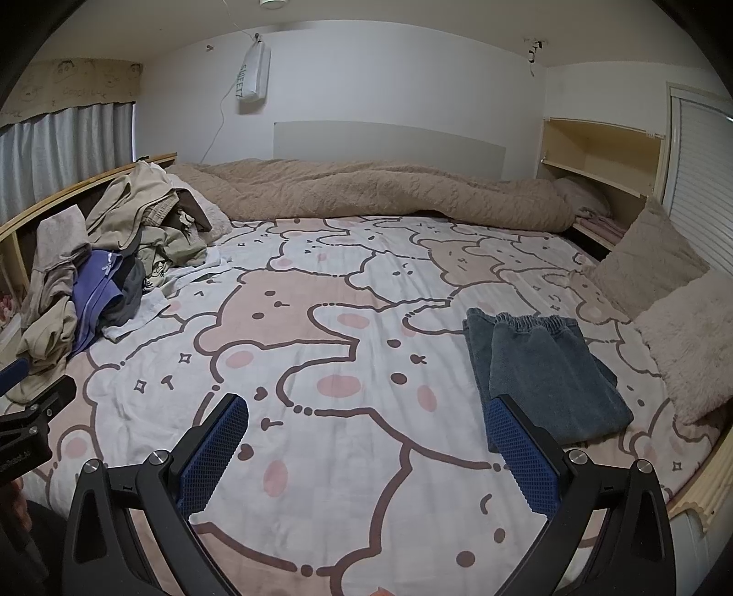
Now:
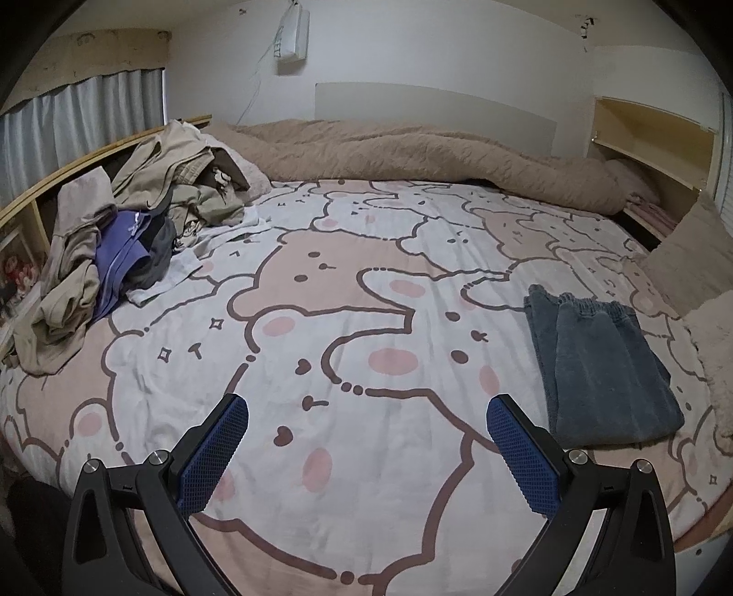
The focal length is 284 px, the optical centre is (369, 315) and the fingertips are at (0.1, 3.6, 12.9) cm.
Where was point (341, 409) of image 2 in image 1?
[294, 428]
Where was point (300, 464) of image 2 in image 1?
[261, 474]
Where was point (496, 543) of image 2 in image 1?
[440, 537]
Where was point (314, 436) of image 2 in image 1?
[272, 451]
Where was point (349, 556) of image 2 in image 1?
[308, 551]
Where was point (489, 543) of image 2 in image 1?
[433, 538]
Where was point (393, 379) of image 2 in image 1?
[339, 401]
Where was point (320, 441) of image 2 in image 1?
[278, 455]
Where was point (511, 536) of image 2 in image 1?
[454, 531]
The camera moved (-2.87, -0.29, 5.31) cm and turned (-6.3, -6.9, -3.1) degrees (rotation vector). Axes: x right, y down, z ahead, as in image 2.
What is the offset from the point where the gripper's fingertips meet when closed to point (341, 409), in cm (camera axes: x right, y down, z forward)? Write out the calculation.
Same point in image 1: (294, 428)
Lens distortion: too large to triangulate
Estimated depth ≈ 29.7 cm
Right of the camera ≈ -3.0 cm
Down from the camera ≈ 10.3 cm
From the fingertips = (right, down, depth) - fingertips = (-3.0, 10.3, 29.7) - (0.1, 3.6, 12.9) = (-3.1, 6.7, 16.8) cm
Between the fingers? no
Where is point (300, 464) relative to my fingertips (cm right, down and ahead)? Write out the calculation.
Same point in image 1: (261, 474)
Lens distortion: too large to triangulate
Estimated depth ≈ 24.4 cm
Right of the camera ≈ -6.7 cm
Down from the camera ≈ 14.5 cm
From the fingertips = (right, down, depth) - fingertips = (-6.7, 14.5, 24.4) - (0.1, 3.6, 12.9) = (-6.8, 10.9, 11.5) cm
Between the fingers? no
